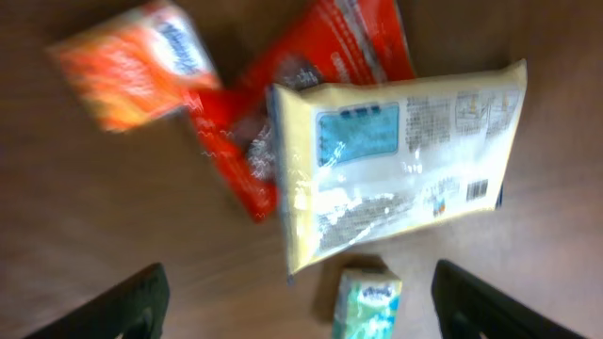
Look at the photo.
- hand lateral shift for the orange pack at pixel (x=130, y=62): 0.104 metres to the left
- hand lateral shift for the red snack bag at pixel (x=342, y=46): 0.027 metres to the right
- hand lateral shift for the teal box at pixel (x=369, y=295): 0.061 metres to the right
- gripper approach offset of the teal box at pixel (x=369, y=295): 0.126 metres
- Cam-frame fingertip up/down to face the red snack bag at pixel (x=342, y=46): Up
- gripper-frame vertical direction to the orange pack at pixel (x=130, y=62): Up
